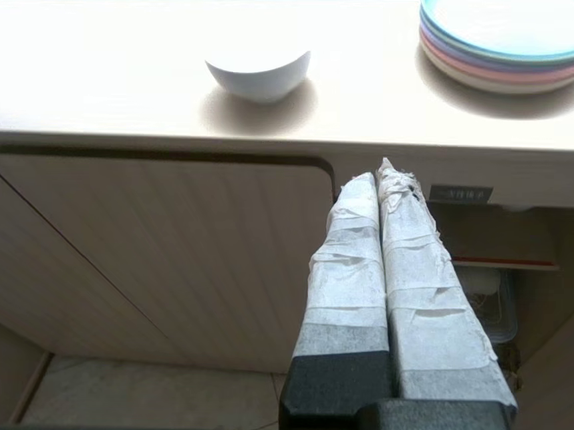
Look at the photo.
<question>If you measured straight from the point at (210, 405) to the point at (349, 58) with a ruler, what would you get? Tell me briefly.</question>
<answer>My estimate is 40.0 inches.</answer>
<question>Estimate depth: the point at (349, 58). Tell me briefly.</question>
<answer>I'd estimate 18.9 inches.</answer>
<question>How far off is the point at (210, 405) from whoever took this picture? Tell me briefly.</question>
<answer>Maybe 46.4 inches.</answer>
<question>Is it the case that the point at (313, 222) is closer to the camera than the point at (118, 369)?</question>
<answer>Yes.</answer>
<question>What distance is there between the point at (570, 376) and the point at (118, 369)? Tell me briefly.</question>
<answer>Estimated: 44.8 inches.</answer>
